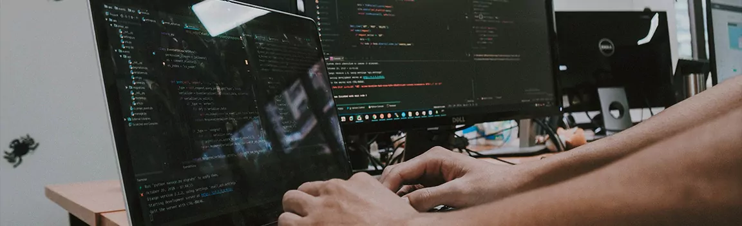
In terms of distance from the camera, by what margin does the desktop monitor at 614,58 exceed the spot at pixel 458,30? [metres] Just the number.
0.66
The spot at pixel 532,9 is less than 2.5m from camera, true? Answer yes or no.
Yes.
depth from camera for the spot at pixel 652,94
[metres] Just the number.
2.54
Give me the range from the camera to the spot at pixel 17,107. [metres] Just the number.
2.66
